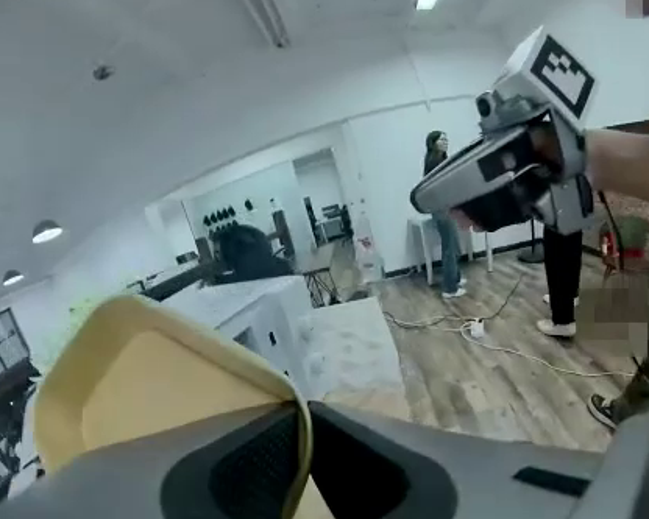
Q1. Checking: how far is the surface at <462, 285> from my camera right now? Roughly is fine.
A1. 2.5 metres.

Q2. Checking: how far is the surface at <242, 190> from my camera right now? Roughly is fine.
A2. 5.0 metres.

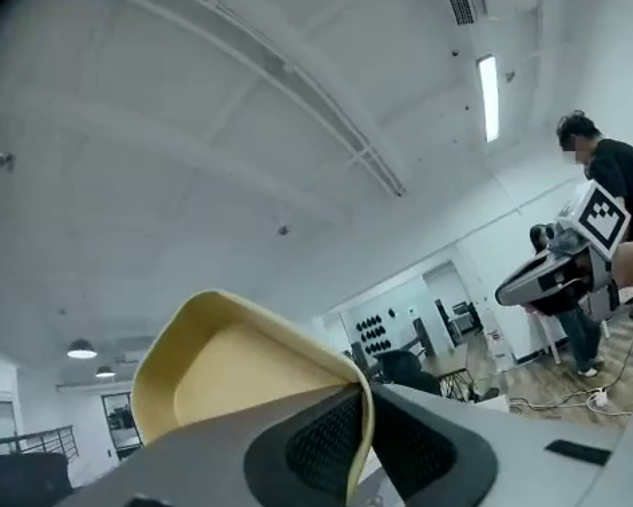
Q3. Checking: how far is the surface at <392, 360> from my camera right now? Roughly is fine.
A3. 1.0 metres.

Q4. Checking: how far is the surface at <268, 206> from my camera right now? Roughly is fine.
A4. 3.3 metres.

